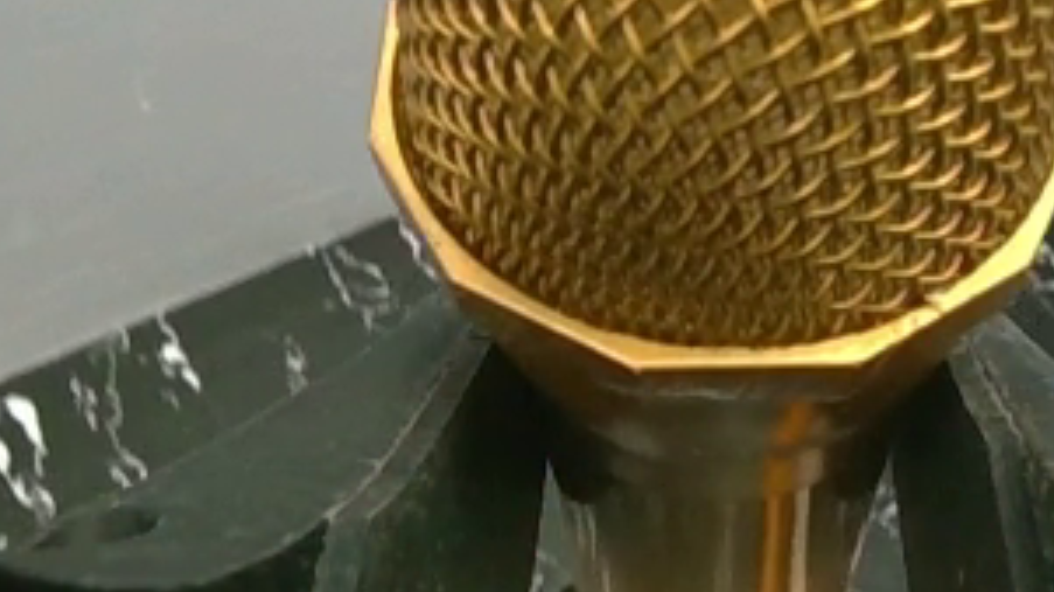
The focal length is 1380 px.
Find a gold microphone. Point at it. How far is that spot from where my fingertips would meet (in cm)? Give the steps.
Where the fingertips would meet: pixel (720, 274), depth ~ 14.9 cm
Gold microphone: pixel (737, 113), depth ~ 7.5 cm
Ahead = object depth - fingertip depth = 7.5 - 14.9 = -7.4 cm
Right of the fingertips ~ 0.2 cm
Down from the fingertips ~ -1.8 cm
Distance = sqrt(ahead**2 + right**2 + down**2) = sqrt((-7.4)**2 + 0.2**2 + (-1.8)**2) = 7.6 cm
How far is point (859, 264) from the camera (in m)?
0.083
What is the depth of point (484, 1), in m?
0.078
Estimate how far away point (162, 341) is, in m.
0.619
